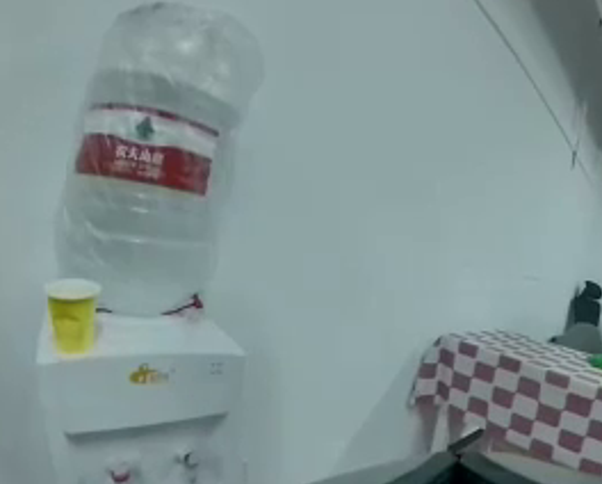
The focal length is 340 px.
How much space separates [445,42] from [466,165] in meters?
0.484

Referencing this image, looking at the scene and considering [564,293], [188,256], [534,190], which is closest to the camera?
[188,256]

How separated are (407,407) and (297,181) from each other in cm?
96.2

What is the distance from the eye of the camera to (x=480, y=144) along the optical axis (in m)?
1.310

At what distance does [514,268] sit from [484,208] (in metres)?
0.510

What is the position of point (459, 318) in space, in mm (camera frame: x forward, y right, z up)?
(1371, 675, -335)

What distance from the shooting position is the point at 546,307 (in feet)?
6.633

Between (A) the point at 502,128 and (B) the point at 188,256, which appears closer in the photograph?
(B) the point at 188,256

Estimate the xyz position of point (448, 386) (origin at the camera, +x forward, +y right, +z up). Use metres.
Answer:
(1.143, 0.523, -0.553)

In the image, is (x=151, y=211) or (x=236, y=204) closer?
(x=151, y=211)

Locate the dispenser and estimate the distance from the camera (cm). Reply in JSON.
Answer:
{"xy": [142, 412], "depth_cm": 47.1}

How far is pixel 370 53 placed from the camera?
0.964 meters

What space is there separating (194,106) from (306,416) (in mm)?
858

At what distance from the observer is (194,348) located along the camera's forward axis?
0.525m

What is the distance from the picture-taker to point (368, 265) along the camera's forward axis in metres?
1.058

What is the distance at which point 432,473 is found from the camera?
79mm

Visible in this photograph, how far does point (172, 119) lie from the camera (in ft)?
1.649

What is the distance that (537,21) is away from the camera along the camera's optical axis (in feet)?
4.826
